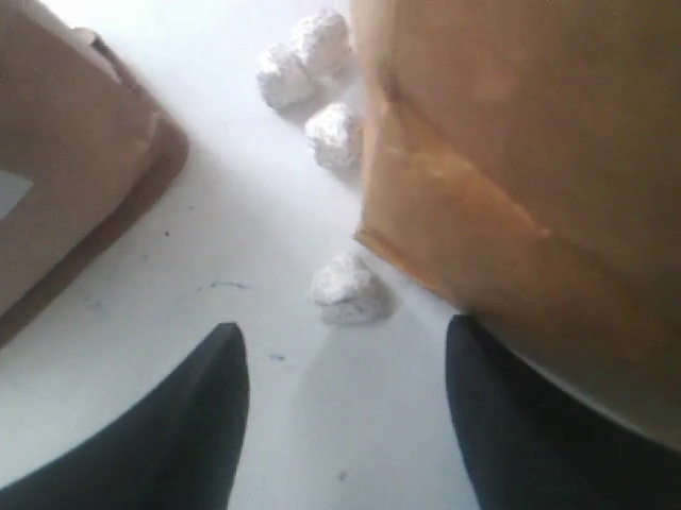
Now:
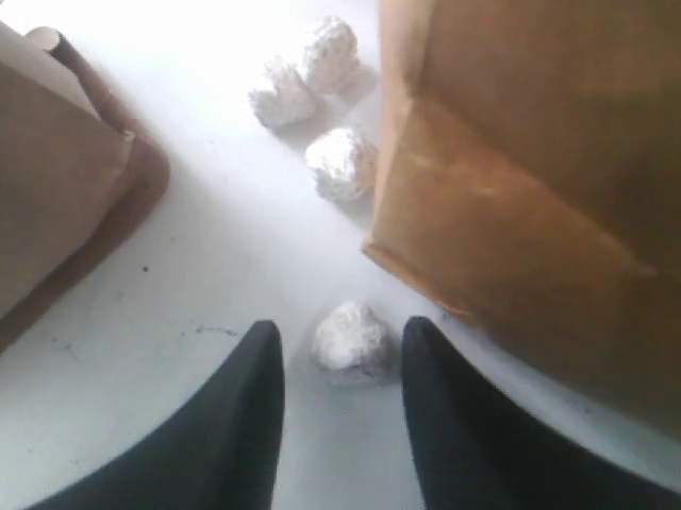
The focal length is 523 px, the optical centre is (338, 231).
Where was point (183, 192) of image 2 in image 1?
[199, 167]
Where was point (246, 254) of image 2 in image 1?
[255, 218]
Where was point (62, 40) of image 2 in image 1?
[96, 38]
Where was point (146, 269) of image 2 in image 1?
[167, 234]
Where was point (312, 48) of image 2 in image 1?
[311, 35]
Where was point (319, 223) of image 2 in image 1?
[319, 189]
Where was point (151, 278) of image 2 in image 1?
[172, 242]
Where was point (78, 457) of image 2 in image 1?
[107, 399]
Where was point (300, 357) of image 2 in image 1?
[303, 305]
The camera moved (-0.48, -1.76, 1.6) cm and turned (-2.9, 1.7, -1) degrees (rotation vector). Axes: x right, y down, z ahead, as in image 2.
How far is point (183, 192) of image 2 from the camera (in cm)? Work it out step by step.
In image 1: (199, 167)
Lens distortion: small
Corrected for the turn = (199, 167) rotated by (2.9, -1.7, 1) degrees = (183, 137)
Disparity in y = 137 - 192 = -55 px
Pixels from centre = 137 - 231 = -94 px
Depth = (focal length × move down - pixels from centre × move ahead) / disparity = (523 × (-1.76) - (-94) × 1.6) / (-55) = (-920.48 - (-150.4)) / (-55) = -770.08 / (-55) = 14.0 cm
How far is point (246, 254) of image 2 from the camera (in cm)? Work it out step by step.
In image 1: (255, 218)
Lens distortion: small
Corrected for the turn = (255, 218) rotated by (2.9, -1.7, 1) degrees = (239, 190)
Disparity in y = 190 - 254 = -64 px
Pixels from centre = 190 - 231 = -41 px
Depth = (focal length × move down - pixels from centre × move ahead) / disparity = (523 × (-1.76) - (-41) × 1.6) / (-64) = (-920.48 - (-65.6)) / (-64) = -854.88 / (-64) = 13.4 cm
